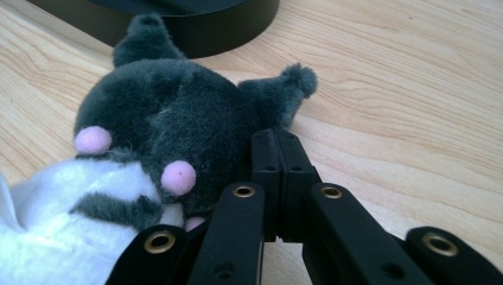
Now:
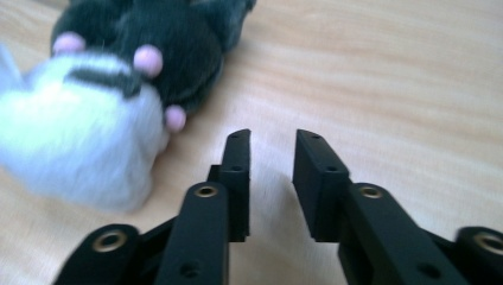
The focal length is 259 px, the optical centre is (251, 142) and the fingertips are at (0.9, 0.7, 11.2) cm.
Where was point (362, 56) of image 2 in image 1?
[401, 143]
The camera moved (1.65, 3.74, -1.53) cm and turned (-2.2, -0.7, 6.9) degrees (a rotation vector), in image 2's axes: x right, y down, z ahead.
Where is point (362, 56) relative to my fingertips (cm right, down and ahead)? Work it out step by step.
Same point in image 1: (401, 143)
Lens distortion: small
Without the rotation = (401, 143) rotated by (2.2, 0.7, -6.9) degrees = (404, 115)
Shift in y = 115 − 56 = 59 px
Pixels from centre = 115 − 142 = -27 px
Depth = (focal length × move down − pixels from centre × move ahead) / shift = (259 × 3.74 − (-27) × (-1.53)) / 59 = (968.66 − 41.31) / 59 = 927.35 / 59 = 15.7 cm
Right of the camera = (x − centre x) × depth / focal length = (362 − 251) × 15.7 / 259 = 6.7 cm
Down from the camera = (y − centre y) × depth / focal length = (56 − 142) × 15.7 / 259 = -5.2 cm
Offset = (right, down, depth) − fingertips = (6.7, -5.2, 15.7) − (0.9, 0.7, 11.2) = (5.8, -5.9, 4.5) cm
Between the fingers? no
